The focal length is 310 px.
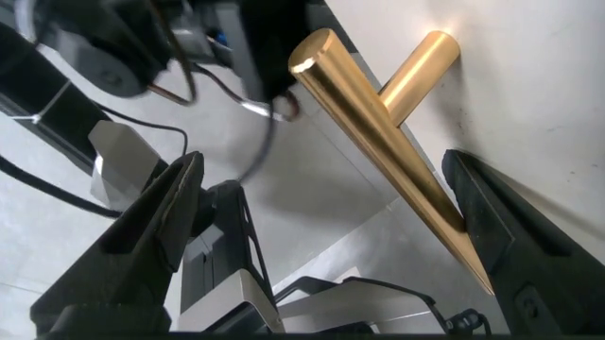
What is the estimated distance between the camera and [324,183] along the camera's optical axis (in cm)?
79.0

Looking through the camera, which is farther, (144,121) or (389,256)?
(389,256)

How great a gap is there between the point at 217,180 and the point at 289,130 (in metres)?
0.22

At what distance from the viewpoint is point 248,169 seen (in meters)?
0.73

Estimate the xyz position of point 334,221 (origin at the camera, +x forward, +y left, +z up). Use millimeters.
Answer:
(920, -95, -152)

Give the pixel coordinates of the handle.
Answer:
[378, 123]

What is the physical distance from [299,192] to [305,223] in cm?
14.2

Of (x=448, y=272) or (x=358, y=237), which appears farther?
(x=358, y=237)

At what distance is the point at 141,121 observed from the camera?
59.2 cm

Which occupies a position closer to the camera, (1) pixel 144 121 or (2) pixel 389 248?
(1) pixel 144 121

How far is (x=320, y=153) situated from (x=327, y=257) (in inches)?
17.98

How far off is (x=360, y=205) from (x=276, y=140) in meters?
0.34

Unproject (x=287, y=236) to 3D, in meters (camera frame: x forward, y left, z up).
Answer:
(0.943, 0.043, -0.202)

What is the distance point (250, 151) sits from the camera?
2.254 feet

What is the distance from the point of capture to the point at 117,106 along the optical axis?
0.57m

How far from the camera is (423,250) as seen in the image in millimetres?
798

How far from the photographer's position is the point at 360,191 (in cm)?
82.4

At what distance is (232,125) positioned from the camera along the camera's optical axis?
2.056ft
